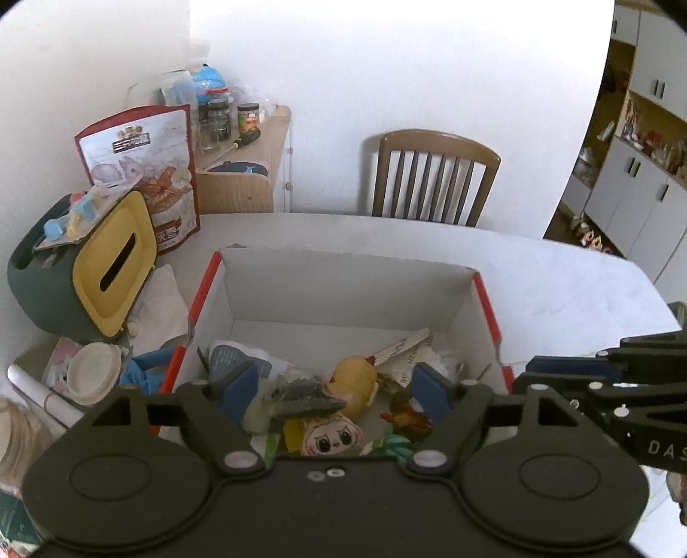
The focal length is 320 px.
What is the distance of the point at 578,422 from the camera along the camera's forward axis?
0.208 ft

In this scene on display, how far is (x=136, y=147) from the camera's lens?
0.32 m

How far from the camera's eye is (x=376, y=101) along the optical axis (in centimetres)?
91.9

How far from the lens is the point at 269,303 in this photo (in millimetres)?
348

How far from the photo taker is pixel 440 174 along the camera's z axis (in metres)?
1.04

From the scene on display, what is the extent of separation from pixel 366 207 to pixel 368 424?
1035 mm

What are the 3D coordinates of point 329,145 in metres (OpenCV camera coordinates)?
(-0.032, -0.507, 1.025)

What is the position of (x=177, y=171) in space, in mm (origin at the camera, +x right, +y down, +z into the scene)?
(-226, -169, 385)

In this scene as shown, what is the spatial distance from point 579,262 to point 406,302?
47.8 centimetres

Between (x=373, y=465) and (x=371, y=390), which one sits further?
(x=371, y=390)

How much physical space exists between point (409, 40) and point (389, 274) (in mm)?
914

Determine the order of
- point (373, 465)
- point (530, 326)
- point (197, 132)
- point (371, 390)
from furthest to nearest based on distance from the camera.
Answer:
point (197, 132)
point (530, 326)
point (371, 390)
point (373, 465)

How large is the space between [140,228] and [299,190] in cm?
84.6

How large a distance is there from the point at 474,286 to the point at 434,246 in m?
0.21

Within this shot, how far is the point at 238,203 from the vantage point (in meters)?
0.53

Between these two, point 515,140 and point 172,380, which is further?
point 515,140

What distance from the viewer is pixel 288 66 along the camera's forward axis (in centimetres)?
81.8

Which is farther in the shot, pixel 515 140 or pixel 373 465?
pixel 515 140

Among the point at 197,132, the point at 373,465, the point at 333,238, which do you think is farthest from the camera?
the point at 197,132

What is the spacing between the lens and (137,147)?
325 millimetres

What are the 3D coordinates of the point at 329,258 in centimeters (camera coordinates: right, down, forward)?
(-0.8, -3.3, 31.1)

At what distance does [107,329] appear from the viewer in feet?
0.94

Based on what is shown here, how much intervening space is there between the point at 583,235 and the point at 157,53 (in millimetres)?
2829
